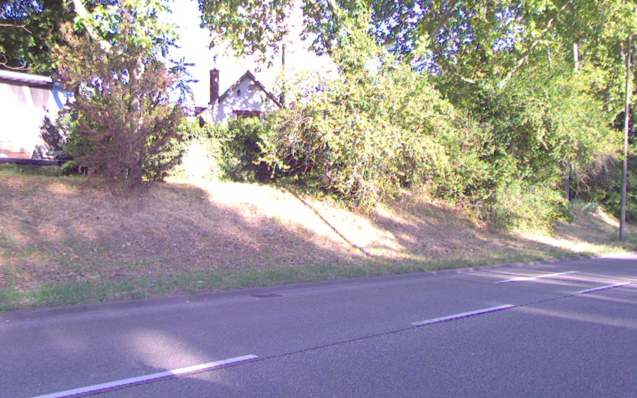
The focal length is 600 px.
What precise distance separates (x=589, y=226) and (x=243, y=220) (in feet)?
75.7

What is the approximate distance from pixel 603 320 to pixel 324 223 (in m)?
10.9

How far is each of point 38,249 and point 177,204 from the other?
16.7 feet

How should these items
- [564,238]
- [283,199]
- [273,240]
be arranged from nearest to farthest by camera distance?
[273,240] < [283,199] < [564,238]

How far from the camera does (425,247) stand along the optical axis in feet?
65.0

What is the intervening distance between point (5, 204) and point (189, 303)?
6.27 m

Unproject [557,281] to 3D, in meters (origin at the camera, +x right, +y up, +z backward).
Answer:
(5.32, -1.80, -14.43)

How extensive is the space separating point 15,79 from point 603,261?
2008 cm

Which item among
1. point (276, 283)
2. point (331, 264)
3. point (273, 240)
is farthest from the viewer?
point (273, 240)

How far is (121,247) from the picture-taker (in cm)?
1288

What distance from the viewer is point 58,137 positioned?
19.7 m

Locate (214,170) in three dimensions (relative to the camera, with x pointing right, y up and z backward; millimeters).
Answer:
(-4418, 1164, -24998)

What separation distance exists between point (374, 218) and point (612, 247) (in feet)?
36.2

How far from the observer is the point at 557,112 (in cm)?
2689

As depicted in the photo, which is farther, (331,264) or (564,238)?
(564,238)

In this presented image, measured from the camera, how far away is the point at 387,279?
550 inches

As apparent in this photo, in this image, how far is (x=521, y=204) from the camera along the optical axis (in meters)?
27.4

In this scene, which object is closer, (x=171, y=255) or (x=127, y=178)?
(x=171, y=255)

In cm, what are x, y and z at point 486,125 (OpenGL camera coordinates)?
(727, 310, -2789)

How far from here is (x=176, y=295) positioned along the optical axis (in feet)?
32.8

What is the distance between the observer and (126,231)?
13.7 metres

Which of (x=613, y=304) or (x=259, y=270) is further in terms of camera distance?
(x=259, y=270)

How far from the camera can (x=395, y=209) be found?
76.7 ft
